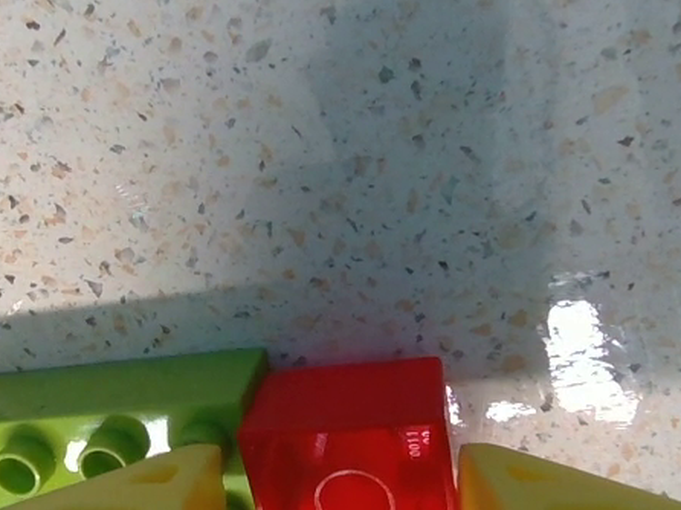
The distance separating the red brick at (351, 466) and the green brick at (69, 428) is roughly 0.049 m.
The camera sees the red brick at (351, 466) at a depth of 0.093 m.
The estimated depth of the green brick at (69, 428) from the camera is 0.101 m.
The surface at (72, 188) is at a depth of 0.107 m.
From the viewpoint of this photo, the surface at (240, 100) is 0.098 m away.
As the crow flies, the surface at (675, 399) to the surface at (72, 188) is 0.114 m.
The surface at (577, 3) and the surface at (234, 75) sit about 0.054 m from each other.
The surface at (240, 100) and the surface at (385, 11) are 0.027 m apart.
